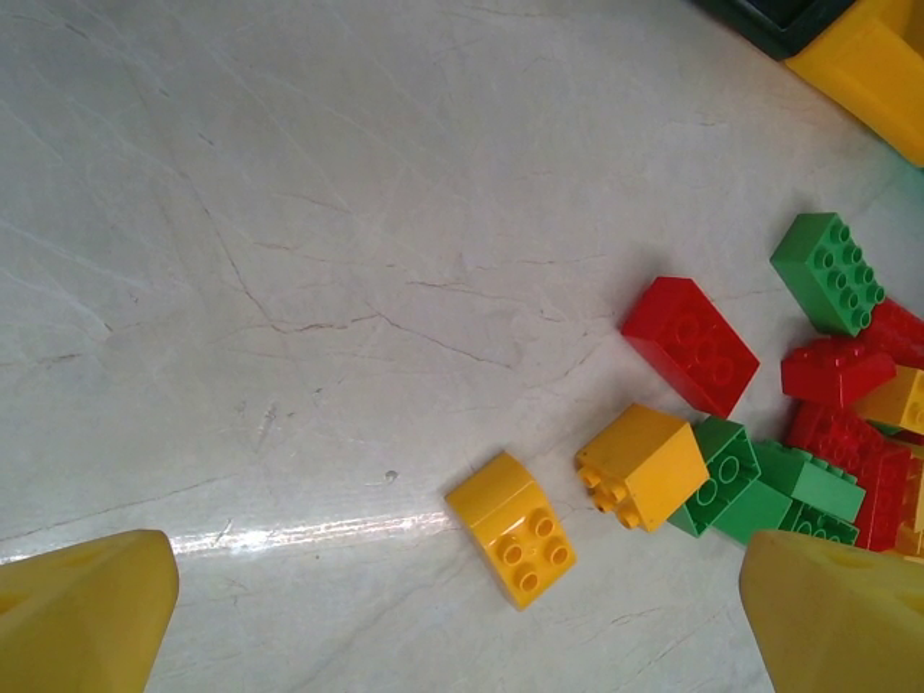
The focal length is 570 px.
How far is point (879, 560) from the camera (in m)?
0.076
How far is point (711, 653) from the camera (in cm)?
31.8
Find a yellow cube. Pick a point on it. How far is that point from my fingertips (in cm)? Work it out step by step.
Where the fingertips would meet: pixel (458, 562), depth ≈ 9.3 cm
Yellow cube: pixel (643, 465), depth ≈ 22.5 cm
Forward = object depth - fingertip depth = 22.5 - 9.3 = 13.2 cm
Right of the fingertips ≈ 7.5 cm
Down from the fingertips ≈ 1.2 cm
Distance = sqrt(forward^2 + right^2 + down^2) = sqrt(13.2^2 + 7.5^2 + 1.2^2) = 15.2 cm
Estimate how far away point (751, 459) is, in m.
0.270
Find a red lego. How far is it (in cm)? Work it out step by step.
Position in the image: (674, 325)
Opposite edges: (661, 376), (722, 318)
Apparent span = sqrt((722 - 661)^2 + (376 - 318)^2) = 84 px
True span ≈ 3.5 cm
Distance = focal length * true span / apparent span = 570 * 3.5 / 84 = 23.8 cm
